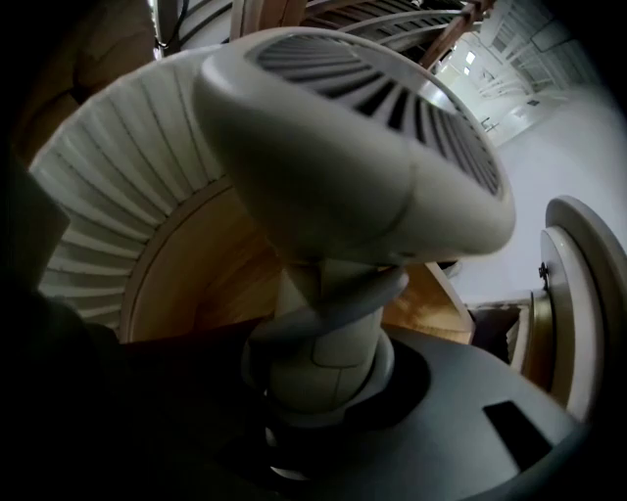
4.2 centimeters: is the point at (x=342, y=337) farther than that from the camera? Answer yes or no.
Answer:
yes
